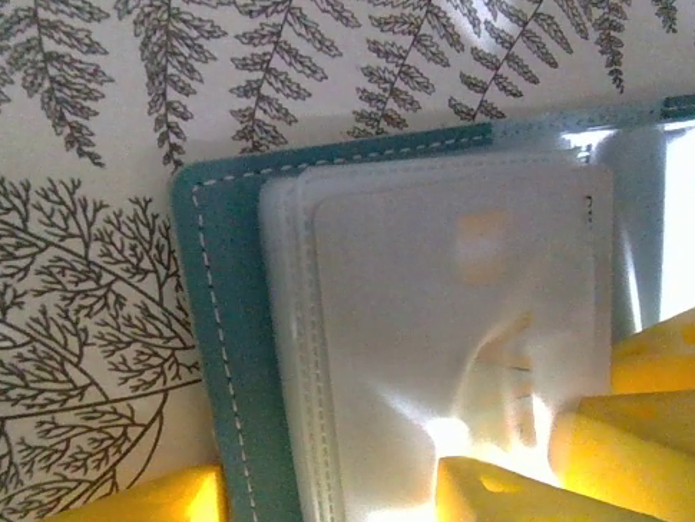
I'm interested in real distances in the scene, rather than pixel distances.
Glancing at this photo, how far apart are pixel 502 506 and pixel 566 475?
3.2 cm

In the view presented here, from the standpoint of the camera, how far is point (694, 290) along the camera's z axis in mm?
136

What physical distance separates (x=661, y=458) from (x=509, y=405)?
0.026m

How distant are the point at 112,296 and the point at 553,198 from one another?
7.3 cm

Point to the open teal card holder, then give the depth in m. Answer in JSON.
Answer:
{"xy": [224, 369], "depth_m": 0.087}

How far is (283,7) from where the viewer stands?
88 mm

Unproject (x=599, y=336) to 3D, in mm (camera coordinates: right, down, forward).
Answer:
(46, 14, 104)

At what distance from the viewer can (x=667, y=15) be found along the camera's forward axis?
12.3 cm

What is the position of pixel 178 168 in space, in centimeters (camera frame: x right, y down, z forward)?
(-2.6, -1.4, 8.4)

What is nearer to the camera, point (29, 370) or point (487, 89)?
point (29, 370)

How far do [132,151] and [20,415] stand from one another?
4.2 centimetres

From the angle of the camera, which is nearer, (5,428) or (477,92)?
(5,428)

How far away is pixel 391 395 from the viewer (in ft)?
0.301

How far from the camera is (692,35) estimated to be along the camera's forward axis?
0.127 meters

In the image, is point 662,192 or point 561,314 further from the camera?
point 662,192

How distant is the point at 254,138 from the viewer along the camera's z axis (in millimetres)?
89

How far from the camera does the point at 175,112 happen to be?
0.274 feet

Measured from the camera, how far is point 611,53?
118mm
